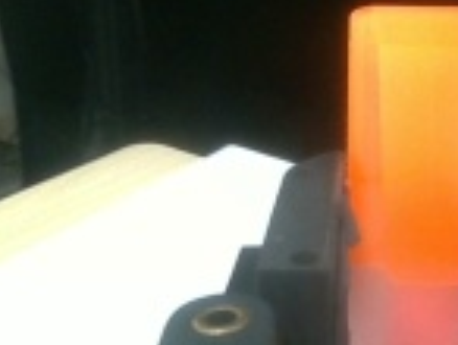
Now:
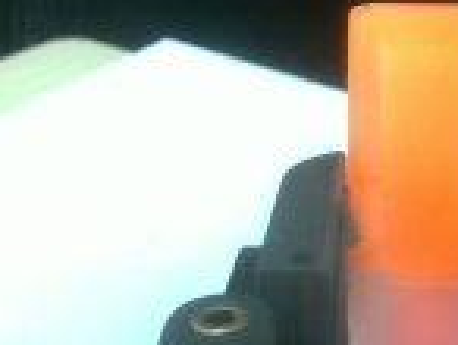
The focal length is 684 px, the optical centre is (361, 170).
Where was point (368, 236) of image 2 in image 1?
moved
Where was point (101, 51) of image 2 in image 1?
[174, 156]
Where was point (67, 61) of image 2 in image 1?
[142, 165]
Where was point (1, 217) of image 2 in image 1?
[91, 311]
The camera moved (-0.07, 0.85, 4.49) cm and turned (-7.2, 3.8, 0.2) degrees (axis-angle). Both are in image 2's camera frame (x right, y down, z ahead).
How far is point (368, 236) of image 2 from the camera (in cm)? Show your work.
In image 1: it moved, so can't triangulate
Depth ≈ 9.4 cm
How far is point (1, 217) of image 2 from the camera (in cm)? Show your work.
In image 1: (91, 311)
Lens distortion: small
Without the rotation = (91, 311) rotated by (7.2, -3.8, -0.2) degrees = (43, 227)
Shift in x = 43 − 1 = 42 px
Pixels from centre = 43 − 361 = -318 px
Depth = (focal length × move right − pixels from centre × move ahead) ÷ shift = (684 × (-0.07) − (-318) × 4.49) ÷ 42 = (-47.88 − (-1427.82)) ÷ 42 = 1379.94 ÷ 42 = 32.9 cm
